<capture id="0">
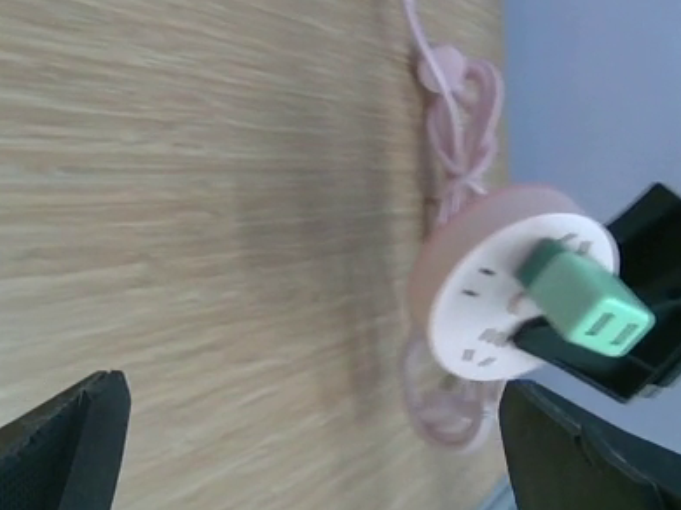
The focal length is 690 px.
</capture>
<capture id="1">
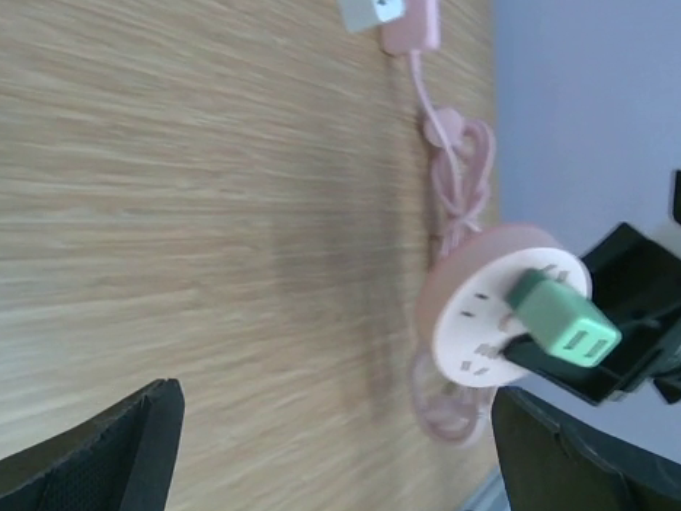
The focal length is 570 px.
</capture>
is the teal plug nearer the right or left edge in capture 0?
Right
